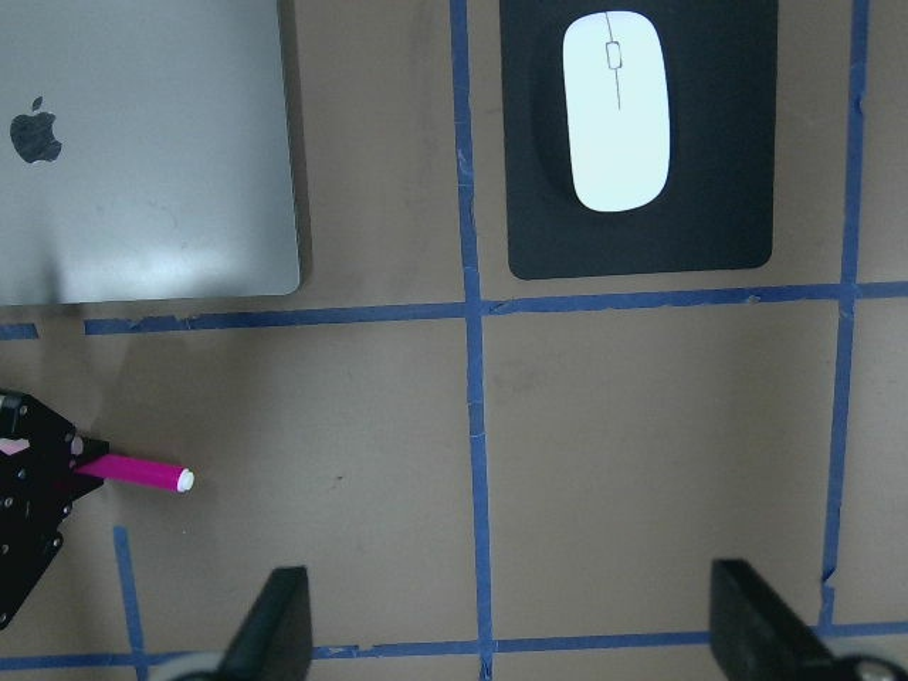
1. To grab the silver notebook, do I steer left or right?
left
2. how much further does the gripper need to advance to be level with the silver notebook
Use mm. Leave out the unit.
255
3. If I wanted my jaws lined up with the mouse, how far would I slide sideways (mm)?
78 right
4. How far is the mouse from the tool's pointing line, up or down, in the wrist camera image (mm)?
174 up
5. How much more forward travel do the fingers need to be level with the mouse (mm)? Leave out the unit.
235
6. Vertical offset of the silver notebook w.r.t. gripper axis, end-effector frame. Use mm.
123 up
